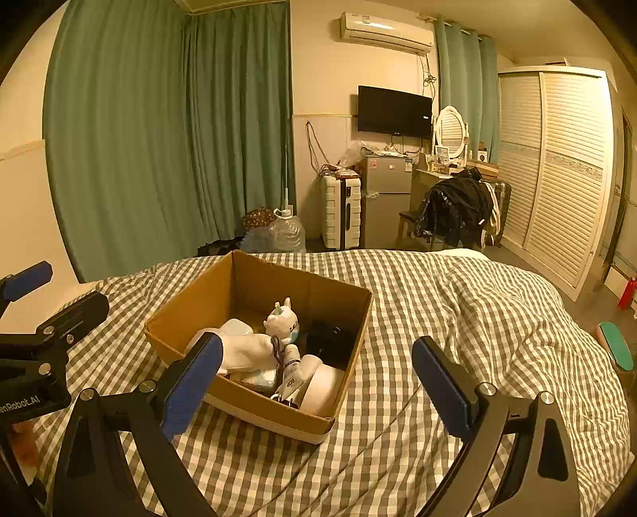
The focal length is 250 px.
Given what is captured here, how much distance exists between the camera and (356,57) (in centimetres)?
159.7

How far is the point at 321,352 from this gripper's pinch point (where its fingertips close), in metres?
0.208

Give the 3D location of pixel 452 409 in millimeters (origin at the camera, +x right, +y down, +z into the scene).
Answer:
(49, 52, 68)

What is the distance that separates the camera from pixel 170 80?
4.020ft

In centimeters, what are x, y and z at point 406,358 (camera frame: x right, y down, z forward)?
(12.9, 13.4, 32.7)

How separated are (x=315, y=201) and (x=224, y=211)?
2.874 feet

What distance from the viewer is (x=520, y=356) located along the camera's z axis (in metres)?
0.277

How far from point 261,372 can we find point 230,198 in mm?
2180

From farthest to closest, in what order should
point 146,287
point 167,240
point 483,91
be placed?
point 483,91, point 167,240, point 146,287

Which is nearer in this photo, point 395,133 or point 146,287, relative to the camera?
point 146,287

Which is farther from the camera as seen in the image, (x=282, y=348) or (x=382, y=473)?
(x=282, y=348)

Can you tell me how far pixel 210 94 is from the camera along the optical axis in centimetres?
165.1

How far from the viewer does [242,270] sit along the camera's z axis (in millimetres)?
366

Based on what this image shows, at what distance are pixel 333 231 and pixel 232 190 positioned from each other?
1.057 meters

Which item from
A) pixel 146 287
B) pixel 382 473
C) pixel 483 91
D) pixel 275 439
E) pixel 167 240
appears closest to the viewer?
pixel 382 473

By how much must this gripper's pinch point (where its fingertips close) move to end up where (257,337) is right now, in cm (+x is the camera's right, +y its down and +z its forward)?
(-7.3, 4.7, 14.9)

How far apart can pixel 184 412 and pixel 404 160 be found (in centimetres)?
205.6

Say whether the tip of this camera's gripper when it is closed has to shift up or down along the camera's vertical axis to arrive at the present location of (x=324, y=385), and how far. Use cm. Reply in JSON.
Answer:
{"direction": "down", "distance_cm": 8.5}

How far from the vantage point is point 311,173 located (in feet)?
6.891

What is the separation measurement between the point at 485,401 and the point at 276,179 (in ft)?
7.641

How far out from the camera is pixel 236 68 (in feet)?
5.190

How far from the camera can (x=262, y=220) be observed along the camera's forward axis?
217.5 cm

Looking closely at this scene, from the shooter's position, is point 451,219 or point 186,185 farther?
point 186,185

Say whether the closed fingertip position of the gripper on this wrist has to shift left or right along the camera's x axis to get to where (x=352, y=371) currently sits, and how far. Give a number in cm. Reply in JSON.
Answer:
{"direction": "right", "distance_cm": 3.1}

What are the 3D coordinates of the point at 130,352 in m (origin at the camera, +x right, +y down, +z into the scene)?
(-0.293, 0.133, 0.283)

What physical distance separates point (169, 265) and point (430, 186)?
2.040 meters

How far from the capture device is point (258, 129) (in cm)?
194.1
